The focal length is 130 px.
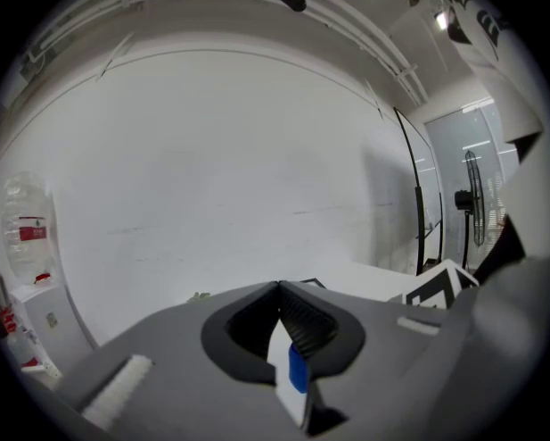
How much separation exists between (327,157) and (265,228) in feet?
1.692

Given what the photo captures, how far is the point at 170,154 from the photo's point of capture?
0.413 m

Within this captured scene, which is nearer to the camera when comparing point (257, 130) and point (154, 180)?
point (154, 180)

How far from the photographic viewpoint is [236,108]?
500 mm

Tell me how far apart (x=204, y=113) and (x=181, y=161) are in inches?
9.71

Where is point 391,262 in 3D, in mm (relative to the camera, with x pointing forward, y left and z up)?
(928, -1013, -366)

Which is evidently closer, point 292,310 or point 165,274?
point 292,310

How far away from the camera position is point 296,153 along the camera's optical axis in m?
0.598

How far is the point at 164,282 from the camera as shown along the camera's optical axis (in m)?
0.399

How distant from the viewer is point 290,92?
0.599m

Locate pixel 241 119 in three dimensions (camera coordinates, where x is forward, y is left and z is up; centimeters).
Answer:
(50.8, 15.2, 45.9)

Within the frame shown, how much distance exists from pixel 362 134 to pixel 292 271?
3.544 feet

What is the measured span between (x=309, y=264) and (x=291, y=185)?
1.256 feet

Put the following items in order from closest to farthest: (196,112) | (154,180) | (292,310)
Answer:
(292,310) < (154,180) < (196,112)

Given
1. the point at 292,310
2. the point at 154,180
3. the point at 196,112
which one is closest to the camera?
the point at 292,310

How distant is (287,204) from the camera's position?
0.579 meters

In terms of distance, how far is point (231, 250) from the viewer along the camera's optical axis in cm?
49.6

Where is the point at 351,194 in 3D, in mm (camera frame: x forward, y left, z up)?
(725, -455, 154)

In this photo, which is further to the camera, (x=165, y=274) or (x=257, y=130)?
(x=257, y=130)

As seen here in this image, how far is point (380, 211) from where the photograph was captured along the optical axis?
2.758ft

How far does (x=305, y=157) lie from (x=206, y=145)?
0.454 metres

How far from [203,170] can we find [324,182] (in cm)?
56.0

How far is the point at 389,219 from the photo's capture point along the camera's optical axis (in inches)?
35.41
